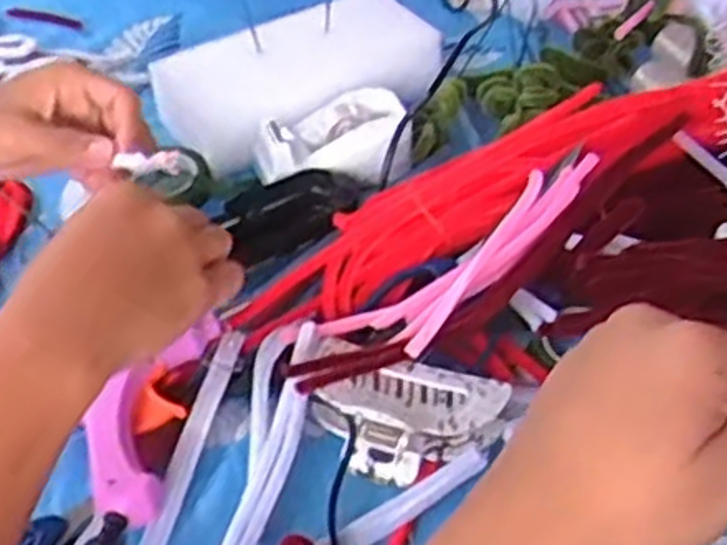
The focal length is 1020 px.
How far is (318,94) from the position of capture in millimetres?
742

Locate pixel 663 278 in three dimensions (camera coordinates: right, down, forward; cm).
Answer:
(15.3, 0.3, 51.8)

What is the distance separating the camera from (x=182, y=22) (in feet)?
2.70

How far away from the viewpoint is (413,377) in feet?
1.69

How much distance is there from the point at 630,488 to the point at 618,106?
0.35 m

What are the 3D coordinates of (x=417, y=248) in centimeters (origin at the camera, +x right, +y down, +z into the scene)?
(3.0, -1.4, 58.0)

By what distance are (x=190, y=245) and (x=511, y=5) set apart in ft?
1.33

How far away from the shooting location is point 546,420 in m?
0.31

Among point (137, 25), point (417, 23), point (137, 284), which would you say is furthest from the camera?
point (137, 25)

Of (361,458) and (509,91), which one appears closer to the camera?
(361,458)

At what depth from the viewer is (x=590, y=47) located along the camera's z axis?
2.461 feet

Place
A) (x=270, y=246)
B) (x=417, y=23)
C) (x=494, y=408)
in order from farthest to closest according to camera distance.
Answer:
(x=417, y=23) > (x=270, y=246) > (x=494, y=408)

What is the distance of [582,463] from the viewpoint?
297 millimetres

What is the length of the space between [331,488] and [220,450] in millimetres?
60

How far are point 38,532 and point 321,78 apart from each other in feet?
1.26

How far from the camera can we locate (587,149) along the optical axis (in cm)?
58.3

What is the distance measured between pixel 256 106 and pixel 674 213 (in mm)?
312

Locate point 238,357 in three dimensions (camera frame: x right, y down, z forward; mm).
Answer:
(-67, 46, 556)

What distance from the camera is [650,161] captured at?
579 mm

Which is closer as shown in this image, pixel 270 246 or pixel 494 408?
pixel 494 408

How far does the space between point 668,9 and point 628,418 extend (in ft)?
1.66

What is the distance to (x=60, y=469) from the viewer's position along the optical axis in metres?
0.52
